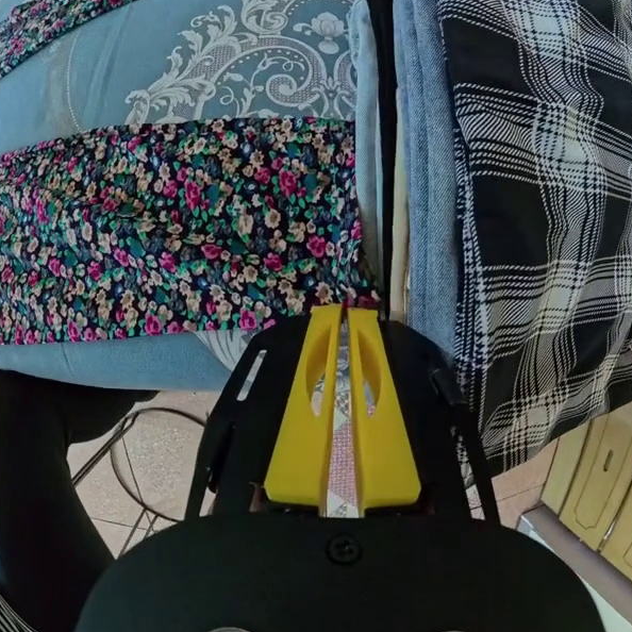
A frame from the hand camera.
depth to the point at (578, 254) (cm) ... 8.7
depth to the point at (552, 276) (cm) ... 8.9
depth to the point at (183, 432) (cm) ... 79.2
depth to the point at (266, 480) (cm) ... 6.1
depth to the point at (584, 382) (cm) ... 11.1
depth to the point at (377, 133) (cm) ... 14.7
